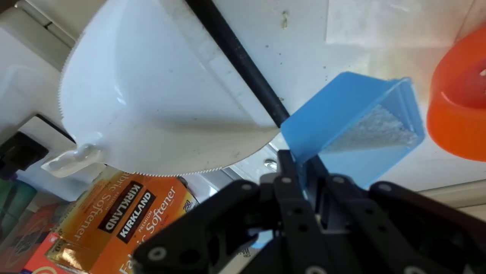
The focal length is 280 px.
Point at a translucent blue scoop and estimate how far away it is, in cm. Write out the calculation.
Location: (322, 110)
Opposite edges: (324, 87), (390, 168)
Size in the image = √((390 − 324)² + (168 − 87)²) = 104 px
Actual size ≈ 6.3 cm
Distance from the camera = focal length × actual size / size in the image = 280 × 6.3 / 104 = 17.0 cm
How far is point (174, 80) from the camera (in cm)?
31.4
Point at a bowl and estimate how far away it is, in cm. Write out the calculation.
Location: (459, 129)
Opposite edges: (456, 42), (456, 155)
Size in the image = 155 − 42 = 113 px
Actual size ≈ 9.4 cm
Distance from the camera = focal length × actual size / size in the image = 280 × 9.4 / 113 = 23.3 cm
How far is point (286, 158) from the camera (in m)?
0.153
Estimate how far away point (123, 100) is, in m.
0.348
